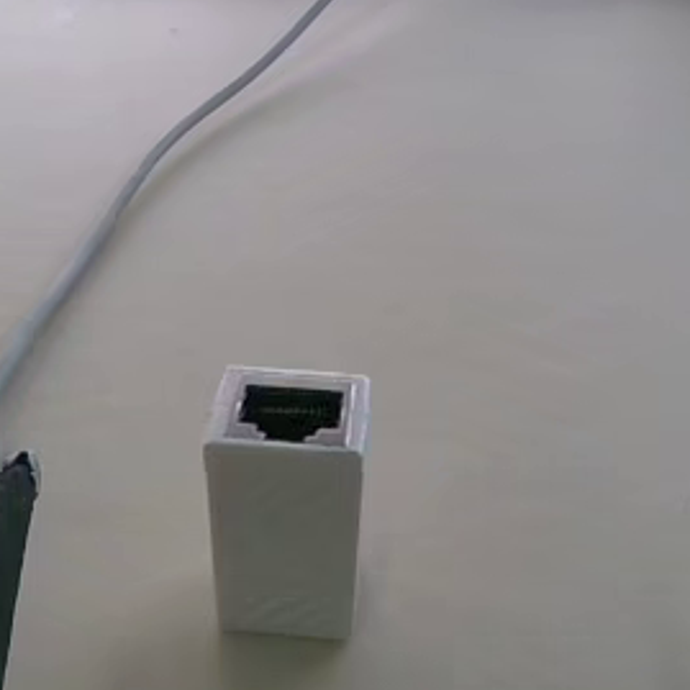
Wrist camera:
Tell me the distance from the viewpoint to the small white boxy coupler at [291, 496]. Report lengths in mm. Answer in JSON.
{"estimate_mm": 125}
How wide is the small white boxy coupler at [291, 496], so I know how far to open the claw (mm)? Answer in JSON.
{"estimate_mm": 19}
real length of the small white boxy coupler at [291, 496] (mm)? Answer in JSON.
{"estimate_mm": 36}
